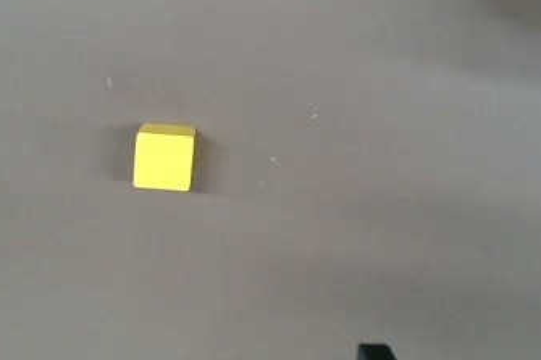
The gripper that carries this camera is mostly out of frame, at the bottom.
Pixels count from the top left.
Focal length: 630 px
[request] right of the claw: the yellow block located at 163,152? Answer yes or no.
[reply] No
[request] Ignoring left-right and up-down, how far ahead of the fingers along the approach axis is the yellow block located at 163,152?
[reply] Approximately 15.0in
